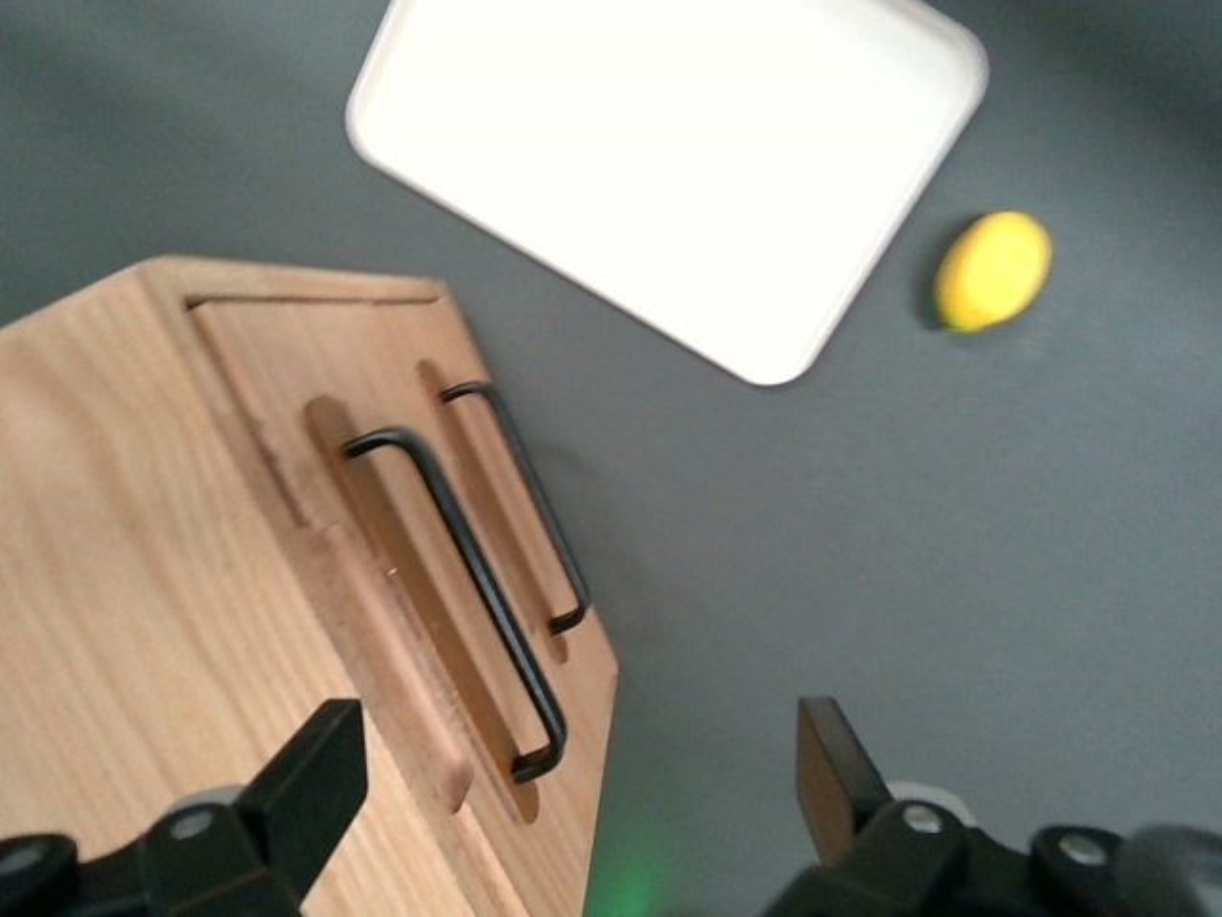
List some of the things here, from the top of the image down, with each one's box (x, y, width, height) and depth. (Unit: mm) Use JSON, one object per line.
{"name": "white tray", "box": [348, 0, 639, 384], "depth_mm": 520}
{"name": "yellow lemon", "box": [936, 212, 116, 120], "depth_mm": 486}
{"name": "wooden cabinet", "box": [0, 258, 617, 659], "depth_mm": 242}

